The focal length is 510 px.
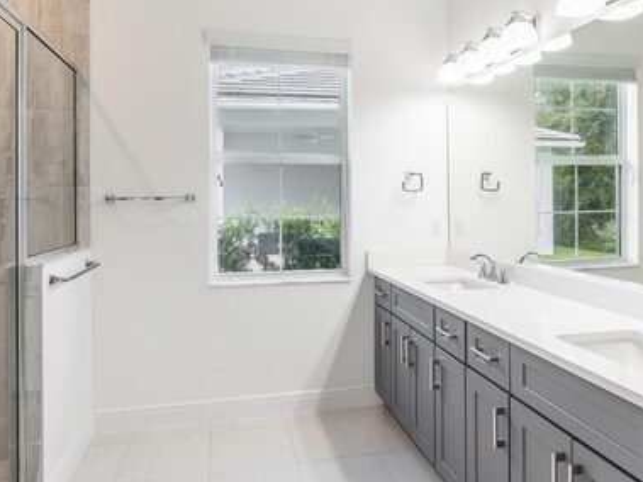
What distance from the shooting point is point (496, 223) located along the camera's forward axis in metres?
2.79

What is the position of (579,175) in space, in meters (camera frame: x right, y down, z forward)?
(1.13, -0.29, 2.20)

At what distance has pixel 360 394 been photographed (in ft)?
10.6

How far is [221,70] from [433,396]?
2.13 metres

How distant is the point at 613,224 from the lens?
2.03m

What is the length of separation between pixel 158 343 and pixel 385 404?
1348 mm

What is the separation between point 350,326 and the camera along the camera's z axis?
322cm

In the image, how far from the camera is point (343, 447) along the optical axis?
2.75m

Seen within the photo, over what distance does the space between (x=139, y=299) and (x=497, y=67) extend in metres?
2.35

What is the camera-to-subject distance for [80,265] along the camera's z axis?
8.83ft

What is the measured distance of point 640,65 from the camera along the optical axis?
5.98 ft

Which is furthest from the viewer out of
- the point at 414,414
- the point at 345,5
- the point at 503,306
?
the point at 345,5

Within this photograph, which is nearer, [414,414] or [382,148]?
[414,414]

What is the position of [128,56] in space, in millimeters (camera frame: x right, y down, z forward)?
(-1077, -1031, 2821)

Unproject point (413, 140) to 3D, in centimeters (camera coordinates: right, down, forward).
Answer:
(58, -64, 319)

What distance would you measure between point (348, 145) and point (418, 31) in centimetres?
86

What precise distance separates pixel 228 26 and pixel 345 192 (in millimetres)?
1202

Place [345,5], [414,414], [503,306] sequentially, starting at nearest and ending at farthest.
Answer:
[503,306] < [414,414] < [345,5]

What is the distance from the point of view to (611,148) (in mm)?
1995

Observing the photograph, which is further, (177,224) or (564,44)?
(177,224)

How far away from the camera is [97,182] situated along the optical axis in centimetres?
285

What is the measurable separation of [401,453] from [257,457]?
72 cm

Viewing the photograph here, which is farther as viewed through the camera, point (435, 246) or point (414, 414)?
point (435, 246)
